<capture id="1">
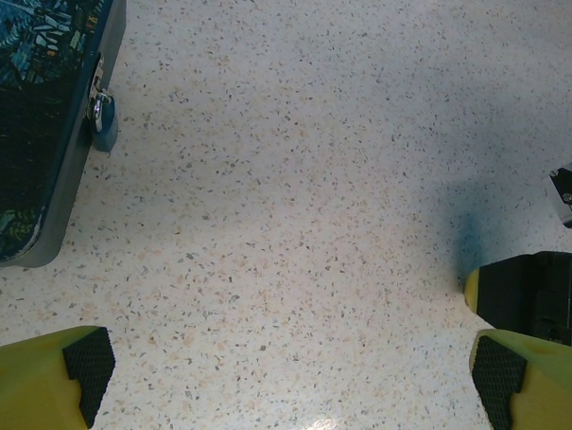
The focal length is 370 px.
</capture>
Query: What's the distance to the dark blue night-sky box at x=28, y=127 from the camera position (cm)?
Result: ~13.7 centimeters
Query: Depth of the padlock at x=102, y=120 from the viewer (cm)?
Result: ~19.1 centimeters
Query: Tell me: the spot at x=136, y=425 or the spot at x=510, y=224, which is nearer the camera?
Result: The spot at x=136, y=425
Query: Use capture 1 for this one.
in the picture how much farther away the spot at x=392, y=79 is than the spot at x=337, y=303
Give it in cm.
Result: ~6.4 centimeters
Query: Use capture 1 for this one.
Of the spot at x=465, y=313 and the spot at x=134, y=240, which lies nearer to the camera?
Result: The spot at x=134, y=240
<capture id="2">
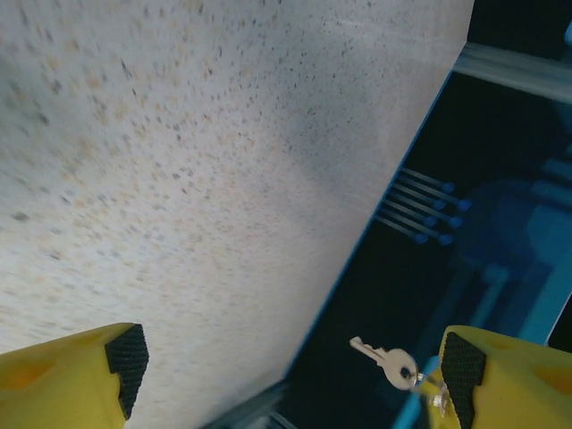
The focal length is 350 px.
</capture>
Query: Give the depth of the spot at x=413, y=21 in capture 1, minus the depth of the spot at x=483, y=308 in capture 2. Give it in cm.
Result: -24.4 centimeters
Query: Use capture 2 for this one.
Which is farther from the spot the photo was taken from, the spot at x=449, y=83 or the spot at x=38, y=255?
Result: The spot at x=449, y=83
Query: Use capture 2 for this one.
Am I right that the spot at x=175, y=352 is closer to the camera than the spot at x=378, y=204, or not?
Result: Yes
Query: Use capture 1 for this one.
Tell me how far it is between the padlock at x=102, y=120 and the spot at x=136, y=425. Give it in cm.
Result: ~16.5 centimeters
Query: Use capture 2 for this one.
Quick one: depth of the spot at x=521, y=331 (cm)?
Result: ~57.0 centimeters
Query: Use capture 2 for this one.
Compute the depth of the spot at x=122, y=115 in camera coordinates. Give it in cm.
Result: ~14.0 centimeters
